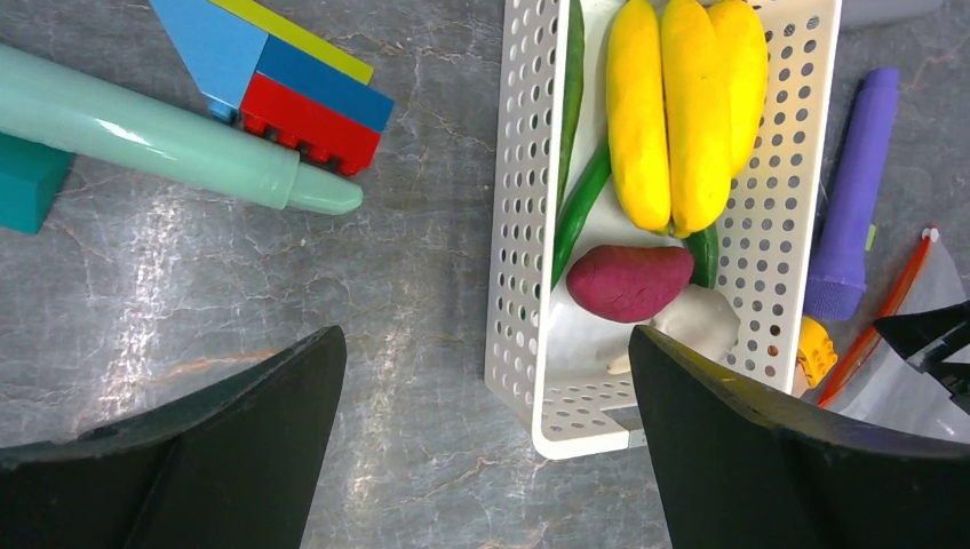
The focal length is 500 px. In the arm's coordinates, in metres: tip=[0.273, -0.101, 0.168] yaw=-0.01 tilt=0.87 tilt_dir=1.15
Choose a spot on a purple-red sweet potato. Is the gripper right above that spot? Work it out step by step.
Purple-red sweet potato: at (625, 280)
Spot straight below the gripper: (373, 282)
Offset right in the image ≈ 0.143 m
Offset up in the image ≈ -0.001 m
Image right, in the arm's axes = (cos(yaw), sin(yaw)) = (cos(-0.01), sin(-0.01)) = (1.000, -0.010)
Image up, in the arm's axes = (-sin(yaw), cos(yaw)) = (0.010, 1.000)
Move = offset right × image right + offset up × image up = 0.143 × (1.000, -0.010) + (-0.001) × (0.010, 1.000) = (0.143, -0.002) m
Target = tip + move = (0.273, -0.101) + (0.143, -0.002) = (0.416, -0.103) m
Length of the move = √(0.143² + (-0.002)²) = 0.143 m
Lined up (within 0.02 m)? 0.143 ≥ 0.02, so no
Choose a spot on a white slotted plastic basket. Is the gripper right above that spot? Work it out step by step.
White slotted plastic basket: at (574, 353)
Spot straight below the gripper: (373, 282)
Offset right in the image ≈ 0.142 m
Offset up in the image ≈ -0.060 m
Image right, in the arm's axes = (cos(yaw), sin(yaw)) = (cos(-0.01), sin(-0.01)) = (1.000, -0.010)
Image up, in the arm's axes = (-sin(yaw), cos(yaw)) = (0.010, 1.000)
Move = offset right × image right + offset up × image up = 0.142 × (1.000, -0.010) + (-0.060) × (0.010, 1.000) = (0.141, -0.061) m
Target = tip + move = (0.273, -0.101) + (0.141, -0.061) = (0.414, -0.162) m
Length of the move = √(0.141² + (-0.061)²) = 0.154 m
Lined up (within 0.02 m)? 0.154 ≥ 0.02, so no
